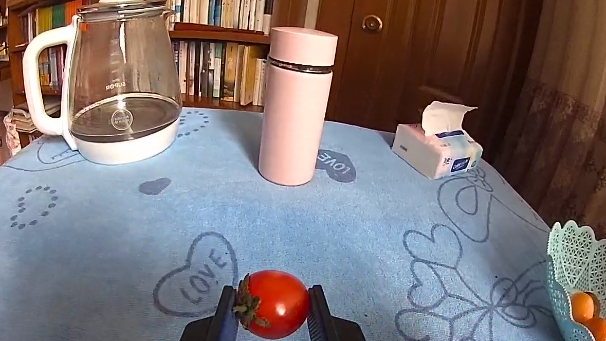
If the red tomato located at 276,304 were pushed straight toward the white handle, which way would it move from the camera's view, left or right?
left
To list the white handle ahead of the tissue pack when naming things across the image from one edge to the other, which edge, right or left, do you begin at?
left
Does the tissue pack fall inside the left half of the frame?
no
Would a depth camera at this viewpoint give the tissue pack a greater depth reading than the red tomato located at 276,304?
yes
